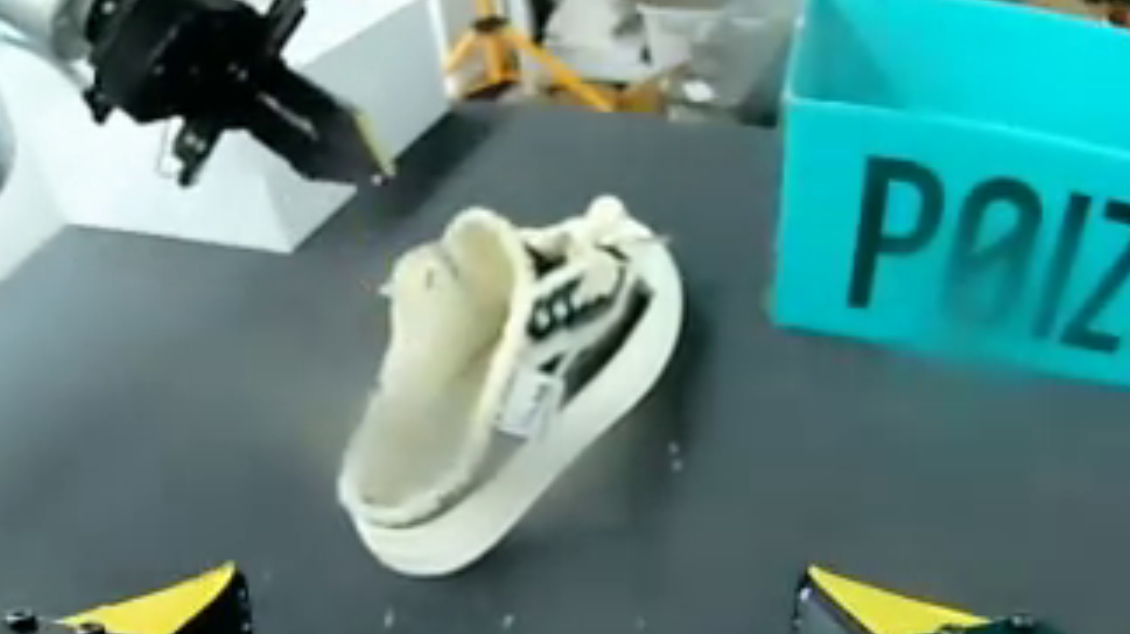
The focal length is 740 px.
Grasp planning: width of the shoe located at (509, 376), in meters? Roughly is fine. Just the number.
0.14
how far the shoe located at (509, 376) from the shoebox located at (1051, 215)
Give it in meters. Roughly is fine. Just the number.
0.30
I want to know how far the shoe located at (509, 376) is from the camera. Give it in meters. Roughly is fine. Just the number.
0.34
